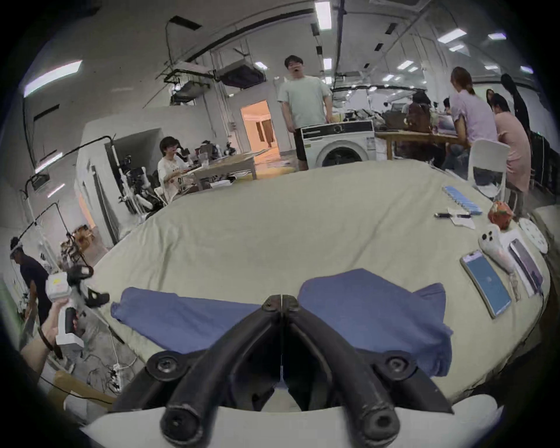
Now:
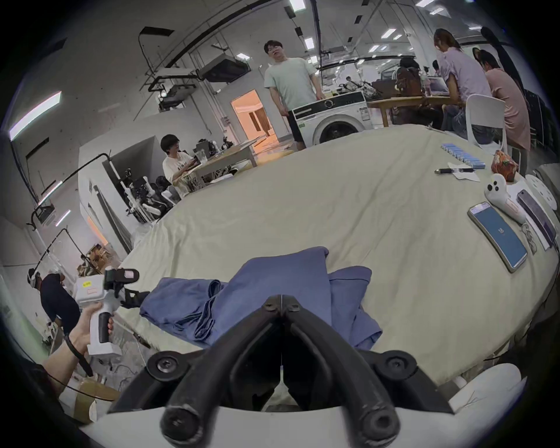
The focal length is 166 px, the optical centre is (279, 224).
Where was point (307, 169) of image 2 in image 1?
[310, 193]
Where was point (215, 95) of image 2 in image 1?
[227, 98]
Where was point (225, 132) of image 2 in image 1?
[230, 137]
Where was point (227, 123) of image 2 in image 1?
[233, 129]
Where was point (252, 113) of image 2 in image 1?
[259, 123]
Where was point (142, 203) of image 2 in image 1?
[135, 193]
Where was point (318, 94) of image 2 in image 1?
[328, 117]
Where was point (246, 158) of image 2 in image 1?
[248, 169]
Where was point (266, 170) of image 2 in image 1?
[267, 186]
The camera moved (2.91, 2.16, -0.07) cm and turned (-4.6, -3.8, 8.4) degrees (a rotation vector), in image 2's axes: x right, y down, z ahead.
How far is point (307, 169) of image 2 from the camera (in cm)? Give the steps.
In image 1: (310, 193)
Lens distortion: small
Corrected for the turn = (310, 193) rotated by (4.6, 3.8, -8.4) degrees = (316, 173)
Parallax in x = 316 - 307 = 9 px, too small to triangulate
Estimated depth ~ 61.5 cm
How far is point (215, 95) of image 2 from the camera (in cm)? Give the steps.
In image 1: (227, 98)
Lens distortion: too large to triangulate
Estimated depth ~ 477.7 cm
